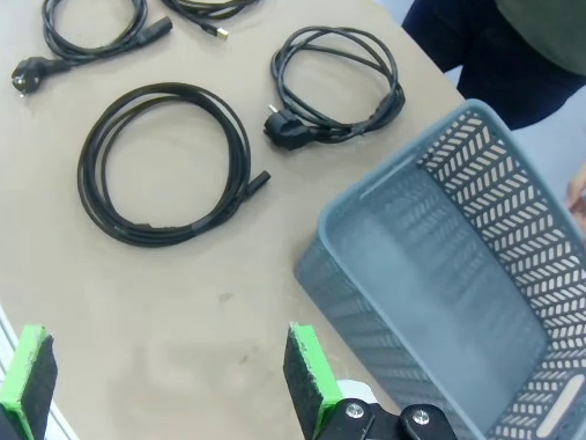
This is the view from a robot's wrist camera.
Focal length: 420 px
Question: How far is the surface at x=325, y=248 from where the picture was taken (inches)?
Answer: Approximately 11.7 inches.

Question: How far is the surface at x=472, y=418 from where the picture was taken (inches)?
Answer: Approximately 15.1 inches.

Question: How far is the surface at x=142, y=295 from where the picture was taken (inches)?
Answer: Approximately 14.4 inches.

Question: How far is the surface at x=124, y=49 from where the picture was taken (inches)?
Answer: Approximately 16.9 inches.

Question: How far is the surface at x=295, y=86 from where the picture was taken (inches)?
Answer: Approximately 18.0 inches.

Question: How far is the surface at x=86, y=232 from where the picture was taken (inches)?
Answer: Approximately 14.7 inches.

